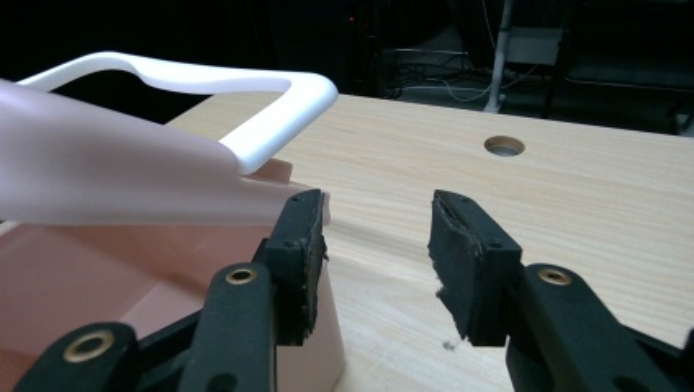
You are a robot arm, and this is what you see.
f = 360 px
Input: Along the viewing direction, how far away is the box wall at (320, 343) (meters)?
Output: Its depth is about 0.216m.
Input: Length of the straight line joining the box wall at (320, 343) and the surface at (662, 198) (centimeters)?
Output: roughly 37.9cm
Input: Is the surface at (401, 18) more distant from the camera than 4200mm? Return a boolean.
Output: false
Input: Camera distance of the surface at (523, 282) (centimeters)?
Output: Approximately 6.9cm.
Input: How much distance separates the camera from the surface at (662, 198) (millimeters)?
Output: Looks like 361mm.
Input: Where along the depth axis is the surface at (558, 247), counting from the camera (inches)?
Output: 13.0in.
